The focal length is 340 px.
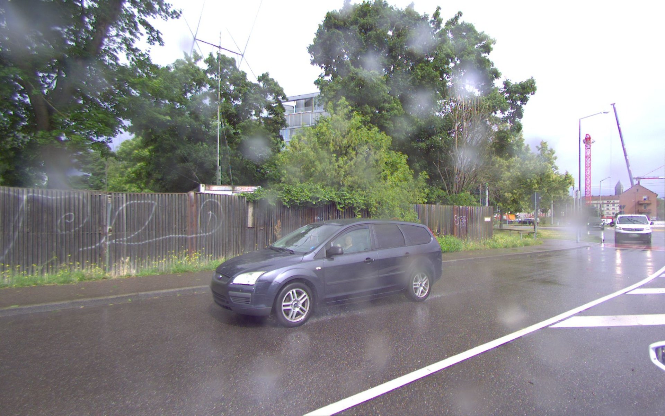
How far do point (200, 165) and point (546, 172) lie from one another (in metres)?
31.4

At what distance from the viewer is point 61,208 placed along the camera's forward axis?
25.3ft

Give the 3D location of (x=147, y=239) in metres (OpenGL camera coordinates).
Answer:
(-4.84, -0.71, -8.80)

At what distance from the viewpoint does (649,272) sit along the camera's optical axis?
925cm

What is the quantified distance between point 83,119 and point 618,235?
31.4 metres

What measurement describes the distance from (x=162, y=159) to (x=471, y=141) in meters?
21.3

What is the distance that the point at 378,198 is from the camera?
43.7 ft

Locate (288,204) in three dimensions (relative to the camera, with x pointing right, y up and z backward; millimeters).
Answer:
(-1523, 189, -11232)

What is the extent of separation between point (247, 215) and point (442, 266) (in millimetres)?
6104

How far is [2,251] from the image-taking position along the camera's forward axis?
23.8ft

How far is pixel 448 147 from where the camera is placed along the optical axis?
61.3ft

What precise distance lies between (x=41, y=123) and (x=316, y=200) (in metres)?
12.5

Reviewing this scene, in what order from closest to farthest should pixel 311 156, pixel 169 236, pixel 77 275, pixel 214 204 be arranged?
1. pixel 77 275
2. pixel 169 236
3. pixel 214 204
4. pixel 311 156

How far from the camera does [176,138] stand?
1035 inches

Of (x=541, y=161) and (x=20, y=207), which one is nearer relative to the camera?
(x=20, y=207)

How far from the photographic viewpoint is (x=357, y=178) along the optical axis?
14614mm

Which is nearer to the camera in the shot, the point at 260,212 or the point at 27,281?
the point at 27,281

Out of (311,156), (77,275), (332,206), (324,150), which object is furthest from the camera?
(324,150)

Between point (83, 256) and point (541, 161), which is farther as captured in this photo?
point (541, 161)

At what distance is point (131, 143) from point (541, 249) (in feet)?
138

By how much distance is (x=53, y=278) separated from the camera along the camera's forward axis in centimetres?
730

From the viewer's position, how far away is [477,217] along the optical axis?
17.6 metres

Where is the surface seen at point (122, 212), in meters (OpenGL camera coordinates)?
(-5.28, -0.05, -8.49)
